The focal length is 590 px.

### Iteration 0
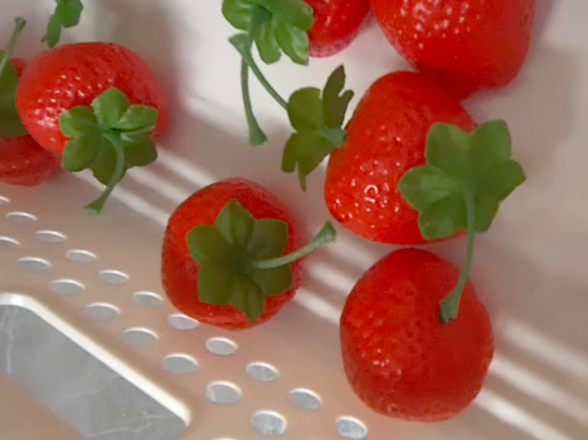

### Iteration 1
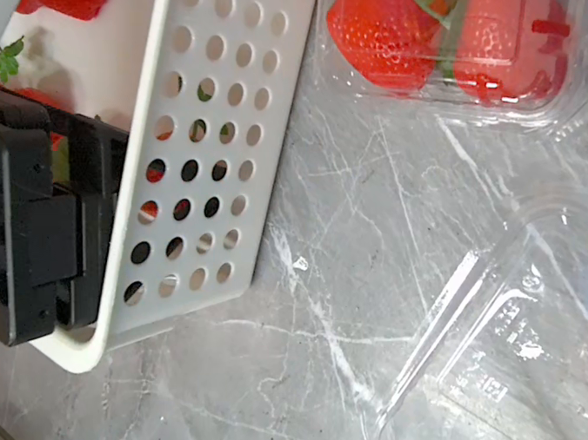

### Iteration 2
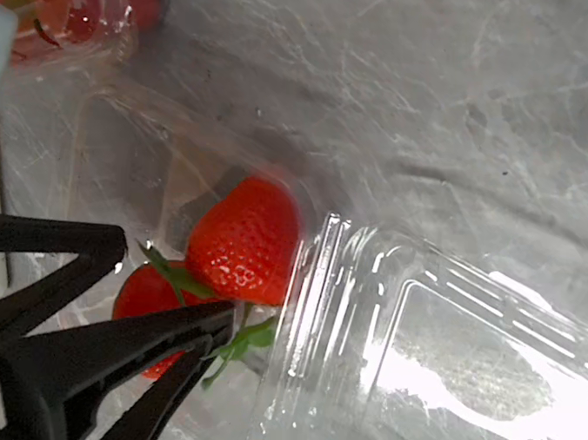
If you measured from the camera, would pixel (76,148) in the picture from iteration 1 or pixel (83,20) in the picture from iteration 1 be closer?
pixel (76,148) in the picture from iteration 1

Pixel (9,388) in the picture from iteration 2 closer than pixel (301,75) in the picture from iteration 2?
yes

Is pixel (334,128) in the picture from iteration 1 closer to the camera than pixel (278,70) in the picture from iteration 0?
no

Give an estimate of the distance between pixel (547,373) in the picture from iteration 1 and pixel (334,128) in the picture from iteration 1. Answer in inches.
5.1 inches

